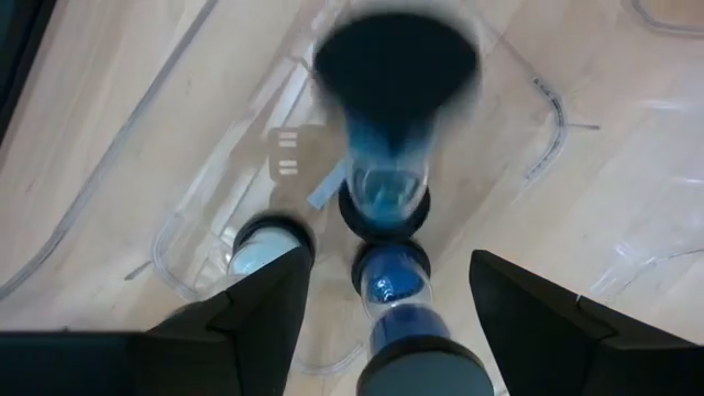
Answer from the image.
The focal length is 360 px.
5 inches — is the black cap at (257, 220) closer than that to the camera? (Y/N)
N
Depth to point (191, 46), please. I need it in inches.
approximately 6.9 inches
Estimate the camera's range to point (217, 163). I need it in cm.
approximately 19.3 centimeters
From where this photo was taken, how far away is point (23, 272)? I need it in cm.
approximately 20.8 centimeters
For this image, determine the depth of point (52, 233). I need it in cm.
approximately 20.2 centimeters
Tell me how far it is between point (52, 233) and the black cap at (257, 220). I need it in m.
approximately 0.119 meters
